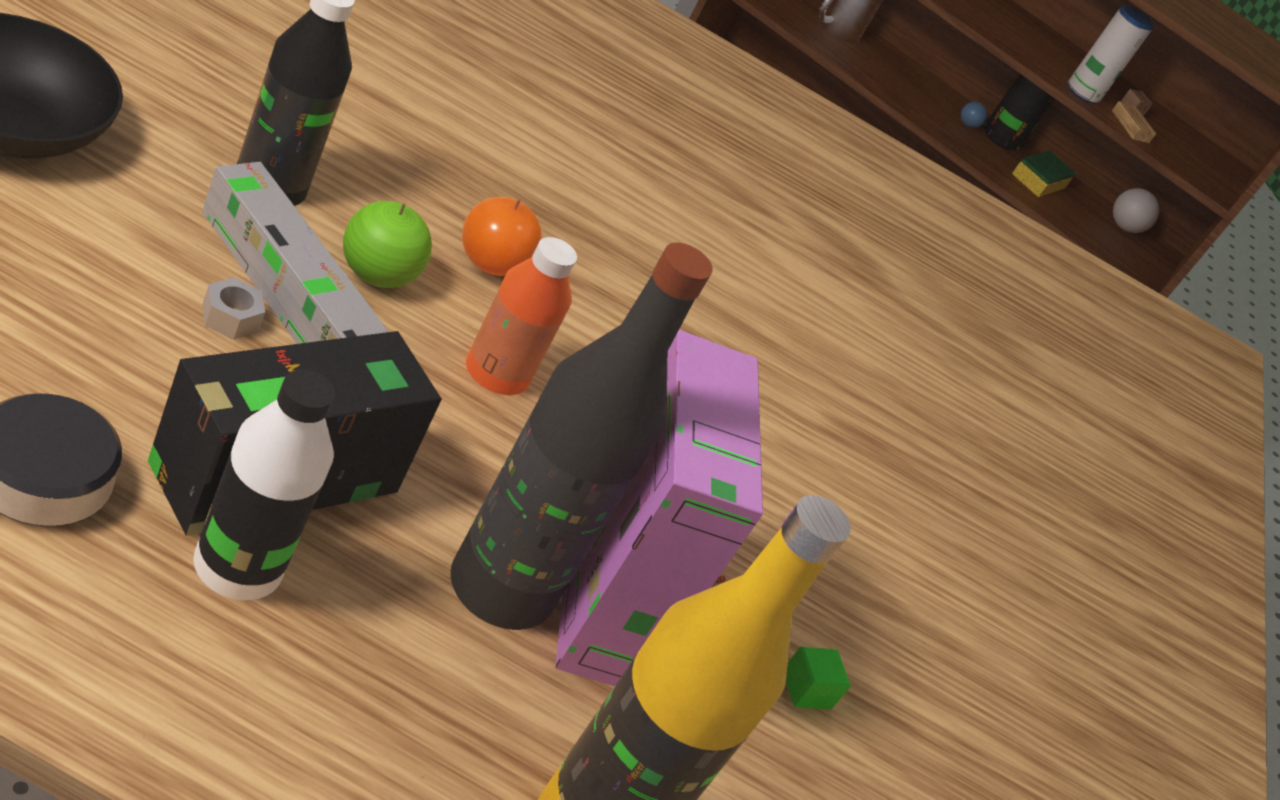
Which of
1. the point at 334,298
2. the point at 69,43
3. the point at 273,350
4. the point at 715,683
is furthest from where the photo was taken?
the point at 69,43

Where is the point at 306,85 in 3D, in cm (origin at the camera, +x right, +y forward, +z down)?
(-24.9, 118.6, -23.5)

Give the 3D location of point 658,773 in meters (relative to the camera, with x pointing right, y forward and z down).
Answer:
(0.010, 0.870, 0.204)

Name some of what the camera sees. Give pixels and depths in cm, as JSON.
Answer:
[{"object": "nut", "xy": [229, 316], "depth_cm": 112.7}]

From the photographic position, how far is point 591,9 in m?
1.711

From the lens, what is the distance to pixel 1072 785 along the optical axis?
1175mm

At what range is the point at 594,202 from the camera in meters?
1.454

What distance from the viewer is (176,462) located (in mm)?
995

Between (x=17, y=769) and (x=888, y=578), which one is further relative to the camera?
(x=888, y=578)

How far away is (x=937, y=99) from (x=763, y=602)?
179.7 centimetres

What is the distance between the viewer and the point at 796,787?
106.4cm

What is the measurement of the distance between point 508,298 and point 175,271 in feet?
0.802

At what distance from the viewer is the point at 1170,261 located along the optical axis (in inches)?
94.70

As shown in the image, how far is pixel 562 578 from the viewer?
1033 millimetres

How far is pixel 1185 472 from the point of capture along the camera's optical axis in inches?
61.01

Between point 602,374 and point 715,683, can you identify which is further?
point 602,374

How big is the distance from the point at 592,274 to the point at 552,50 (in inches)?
13.70

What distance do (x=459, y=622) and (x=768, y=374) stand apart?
440mm
